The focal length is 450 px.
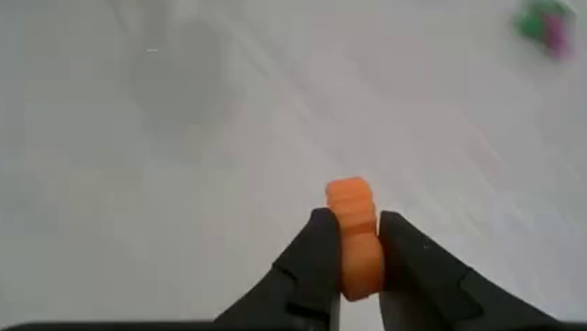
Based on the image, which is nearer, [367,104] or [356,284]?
[356,284]

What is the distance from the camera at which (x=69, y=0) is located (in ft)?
1.309

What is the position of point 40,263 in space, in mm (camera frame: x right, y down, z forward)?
(-163, 64, 299)

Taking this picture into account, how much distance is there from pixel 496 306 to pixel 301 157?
25.1cm

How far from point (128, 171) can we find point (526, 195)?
26.9 centimetres

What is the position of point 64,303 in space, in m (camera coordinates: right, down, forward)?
(-0.141, 0.086, 0.286)

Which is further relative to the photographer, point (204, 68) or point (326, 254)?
point (204, 68)

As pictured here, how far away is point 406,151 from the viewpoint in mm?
303

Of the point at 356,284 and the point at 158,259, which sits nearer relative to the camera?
the point at 356,284

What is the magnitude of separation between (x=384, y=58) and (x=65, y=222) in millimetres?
255

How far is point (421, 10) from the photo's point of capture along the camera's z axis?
1.166 ft

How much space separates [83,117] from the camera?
1.131 ft

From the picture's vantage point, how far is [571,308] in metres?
0.248

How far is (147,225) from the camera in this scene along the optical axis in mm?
302

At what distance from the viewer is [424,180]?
0.292m

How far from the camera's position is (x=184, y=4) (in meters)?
0.384

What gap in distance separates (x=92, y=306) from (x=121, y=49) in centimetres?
20.1

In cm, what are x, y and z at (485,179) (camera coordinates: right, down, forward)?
(12.6, 0.9, 28.7)

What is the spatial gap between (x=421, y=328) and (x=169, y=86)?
1.027 feet

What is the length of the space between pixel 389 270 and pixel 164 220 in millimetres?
240

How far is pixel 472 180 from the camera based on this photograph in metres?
0.288
